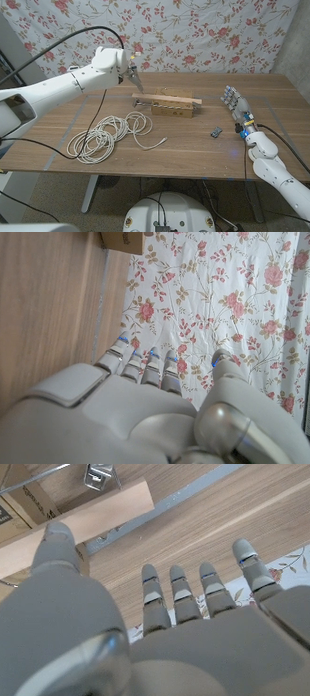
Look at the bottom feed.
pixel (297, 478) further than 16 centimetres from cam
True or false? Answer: True.
